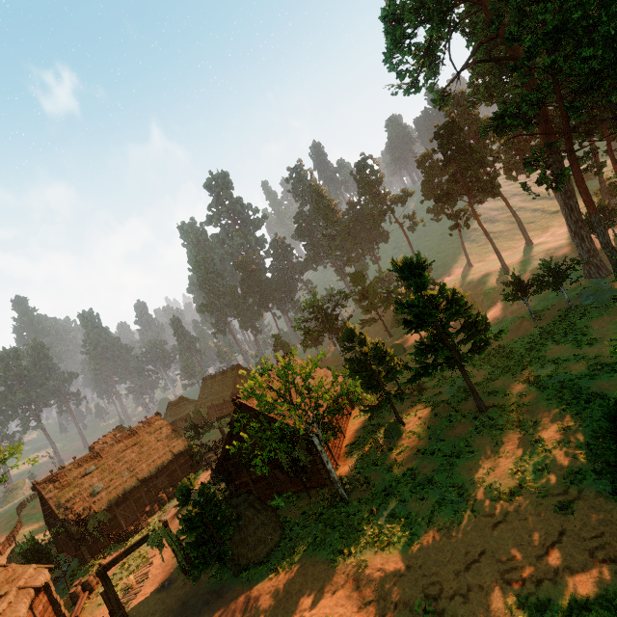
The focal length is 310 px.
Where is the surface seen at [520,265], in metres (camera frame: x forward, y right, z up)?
(46.19, 31.68, 6.42)

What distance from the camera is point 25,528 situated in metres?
44.2

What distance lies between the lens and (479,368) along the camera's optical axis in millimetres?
27734

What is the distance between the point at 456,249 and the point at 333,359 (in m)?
40.8

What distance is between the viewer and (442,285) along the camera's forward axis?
18469 millimetres

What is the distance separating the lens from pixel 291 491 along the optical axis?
22312mm

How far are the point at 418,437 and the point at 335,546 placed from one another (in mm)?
8808

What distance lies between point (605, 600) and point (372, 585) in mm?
8162

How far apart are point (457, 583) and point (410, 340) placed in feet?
126

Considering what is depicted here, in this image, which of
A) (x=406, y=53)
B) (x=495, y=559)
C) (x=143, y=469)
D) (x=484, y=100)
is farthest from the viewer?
(x=484, y=100)

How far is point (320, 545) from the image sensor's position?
16766mm

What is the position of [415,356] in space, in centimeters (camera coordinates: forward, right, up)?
(1866, 650, -289)

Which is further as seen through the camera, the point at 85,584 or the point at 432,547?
the point at 85,584

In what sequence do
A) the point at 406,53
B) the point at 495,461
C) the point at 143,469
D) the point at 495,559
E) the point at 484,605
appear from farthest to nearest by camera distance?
the point at 143,469 > the point at 406,53 > the point at 495,461 > the point at 495,559 > the point at 484,605

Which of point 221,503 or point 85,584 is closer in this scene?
point 221,503

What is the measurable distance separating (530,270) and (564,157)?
19.7m

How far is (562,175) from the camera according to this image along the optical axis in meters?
27.2

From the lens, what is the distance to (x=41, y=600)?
19.7m

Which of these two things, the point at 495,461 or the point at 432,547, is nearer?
the point at 432,547

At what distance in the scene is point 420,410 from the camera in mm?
24312

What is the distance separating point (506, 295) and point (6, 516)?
83.3 metres

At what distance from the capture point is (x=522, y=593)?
34.6 feet

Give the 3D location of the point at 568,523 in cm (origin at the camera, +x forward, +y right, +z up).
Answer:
(1174, 989, -820)
